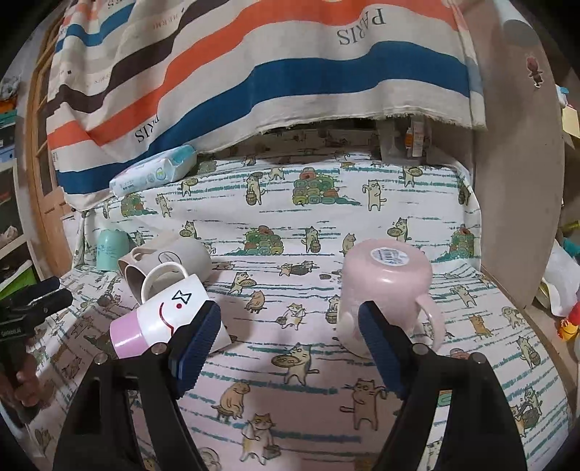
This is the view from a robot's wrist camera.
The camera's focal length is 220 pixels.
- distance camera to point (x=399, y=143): 30 centimeters
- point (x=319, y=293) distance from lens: 29 centimeters
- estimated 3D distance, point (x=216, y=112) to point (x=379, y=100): 29 centimeters
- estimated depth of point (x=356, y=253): 19 centimeters
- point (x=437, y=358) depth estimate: 6 centimeters
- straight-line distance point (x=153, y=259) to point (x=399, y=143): 40 centimeters
